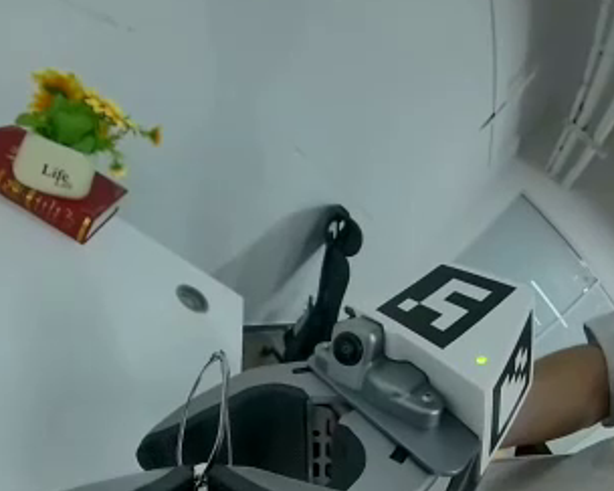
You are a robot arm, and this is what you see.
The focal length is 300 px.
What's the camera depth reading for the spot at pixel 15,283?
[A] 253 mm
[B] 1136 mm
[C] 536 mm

A

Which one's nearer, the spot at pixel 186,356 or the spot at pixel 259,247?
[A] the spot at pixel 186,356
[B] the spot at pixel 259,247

A

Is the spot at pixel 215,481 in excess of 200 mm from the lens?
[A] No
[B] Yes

A

